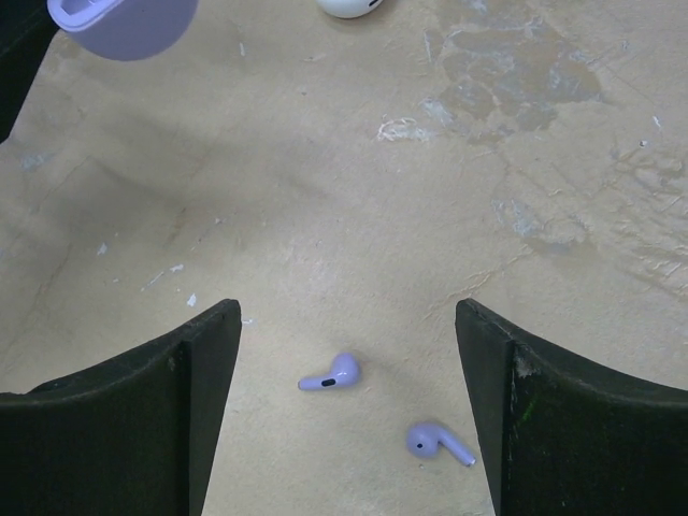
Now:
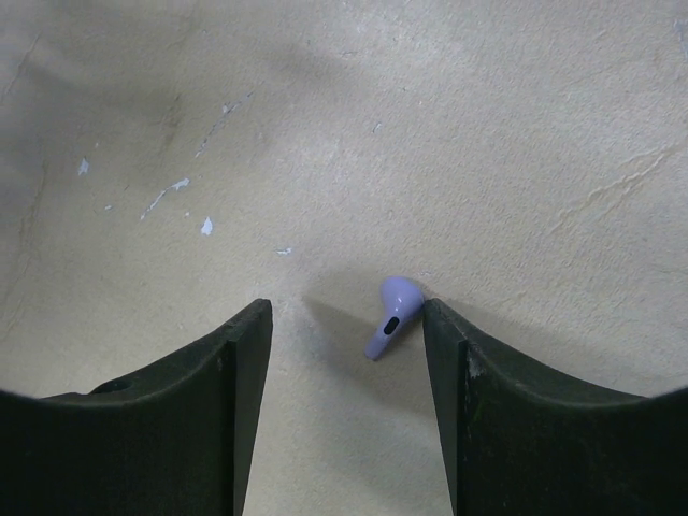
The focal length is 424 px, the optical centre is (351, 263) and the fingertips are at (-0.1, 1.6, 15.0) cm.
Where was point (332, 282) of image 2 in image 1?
[279, 345]
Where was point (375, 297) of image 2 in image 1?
[308, 357]
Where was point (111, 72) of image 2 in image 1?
[137, 187]
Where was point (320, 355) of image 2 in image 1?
[266, 400]
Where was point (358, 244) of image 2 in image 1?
[300, 319]
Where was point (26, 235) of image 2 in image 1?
[41, 297]
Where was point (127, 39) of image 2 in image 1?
[153, 167]
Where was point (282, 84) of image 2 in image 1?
[258, 209]
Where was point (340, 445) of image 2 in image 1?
[273, 473]
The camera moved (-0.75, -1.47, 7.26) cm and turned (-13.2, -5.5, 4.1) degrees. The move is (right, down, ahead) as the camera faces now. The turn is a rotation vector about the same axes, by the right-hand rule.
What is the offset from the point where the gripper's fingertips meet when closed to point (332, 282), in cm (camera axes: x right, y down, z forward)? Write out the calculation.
Same point in image 1: (279, 345)
Lens distortion: small
With the camera's turn undone = (279, 345) rotated by (13.2, 5.5, -4.1) degrees = (324, 249)
Shift in y = 249 - 282 = -33 px
Pixels from centre = 249 - 263 = -14 px
Depth = (focal length * move down - pixels from centre * move ahead) / shift = (424 * (-1.47) - (-14) * 7.26) / (-33) = (-623.28 - (-101.64)) / (-33) = -521.64 / (-33) = 15.8 cm
Right of the camera = (x - centre x) * depth / focal length = (332 - 351) * 15.8 / 424 = -0.7 cm
Down from the camera = (y - centre y) * depth / focal length = (282 - 263) * 15.8 / 424 = 0.7 cm
From the fingertips = (right, down, depth) - fingertips = (-0.7, 0.7, 15.8) - (-0.1, 1.6, 15.0) = (-0.6, -0.9, 0.8) cm
Would closing now pinch that exact spot? maybe
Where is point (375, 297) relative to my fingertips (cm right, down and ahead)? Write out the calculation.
Same point in image 1: (308, 357)
Lens distortion: small
With the camera's turn undone = (308, 357) rotated by (13.2, 5.5, -4.1) degrees = (353, 259)
Shift in y = 259 - 297 = -38 px
Pixels from centre = 259 - 263 = -4 px
Depth = (focal length * move down - pixels from centre * move ahead) / shift = (424 * (-1.47) - (-4) * 7.26) / (-38) = (-623.28 - (-29.04)) / (-38) = -594.24 / (-38) = 15.6 cm
Right of the camera = (x - centre x) * depth / focal length = (375 - 351) * 15.6 / 424 = 0.9 cm
Down from the camera = (y - centre y) * depth / focal length = (297 - 263) * 15.6 / 424 = 1.3 cm
From the fingertips = (right, down, depth) - fingertips = (0.9, 1.3, 15.6) - (-0.1, 1.6, 15.0) = (1.0, -0.3, 0.6) cm
Would closing now pinch that exact spot? maybe
